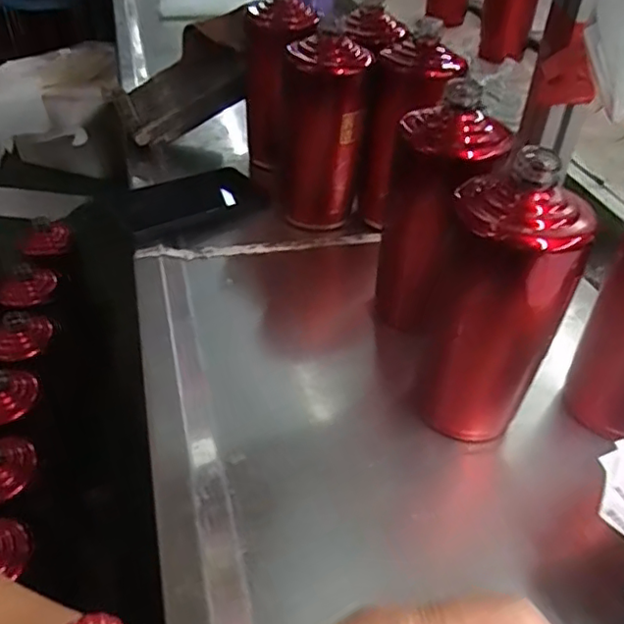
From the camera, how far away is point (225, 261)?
0.598 metres

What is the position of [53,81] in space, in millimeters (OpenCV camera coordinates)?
(-737, -656, 1743)

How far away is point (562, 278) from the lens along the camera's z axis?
0.353 meters

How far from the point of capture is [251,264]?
0.612m

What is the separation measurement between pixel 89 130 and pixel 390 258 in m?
1.464

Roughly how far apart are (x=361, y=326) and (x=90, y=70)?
1578 mm

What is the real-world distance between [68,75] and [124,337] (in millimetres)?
1189

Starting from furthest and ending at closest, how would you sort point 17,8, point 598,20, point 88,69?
point 17,8 > point 88,69 > point 598,20

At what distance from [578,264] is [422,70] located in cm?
29.6

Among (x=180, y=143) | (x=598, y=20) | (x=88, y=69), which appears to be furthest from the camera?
(x=88, y=69)

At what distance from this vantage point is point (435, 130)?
436mm

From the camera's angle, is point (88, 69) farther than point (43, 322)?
Yes

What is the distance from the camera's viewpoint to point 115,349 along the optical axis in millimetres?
876

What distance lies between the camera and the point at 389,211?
1.625 ft

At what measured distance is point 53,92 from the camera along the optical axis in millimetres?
1722

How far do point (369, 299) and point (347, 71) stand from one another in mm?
205

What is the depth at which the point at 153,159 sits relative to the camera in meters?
0.744

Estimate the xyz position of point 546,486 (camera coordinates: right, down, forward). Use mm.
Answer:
(164, 122, 430)

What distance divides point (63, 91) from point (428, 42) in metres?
1.502

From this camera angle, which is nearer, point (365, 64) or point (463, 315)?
point (463, 315)

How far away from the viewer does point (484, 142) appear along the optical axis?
1.426 feet

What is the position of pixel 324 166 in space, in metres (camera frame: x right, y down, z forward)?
(0.012, -0.143, 0.598)

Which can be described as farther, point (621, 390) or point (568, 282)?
point (621, 390)
